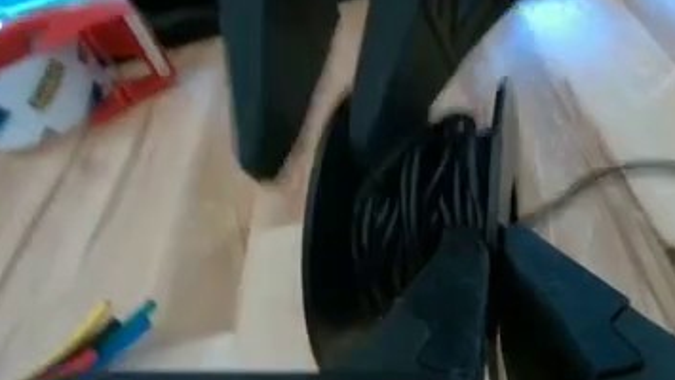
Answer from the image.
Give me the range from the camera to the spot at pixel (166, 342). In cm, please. 26.2 cm
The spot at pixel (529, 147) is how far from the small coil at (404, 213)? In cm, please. 17.7 cm
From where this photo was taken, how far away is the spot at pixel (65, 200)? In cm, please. 36.7 cm
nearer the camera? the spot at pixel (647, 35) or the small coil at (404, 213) the small coil at (404, 213)
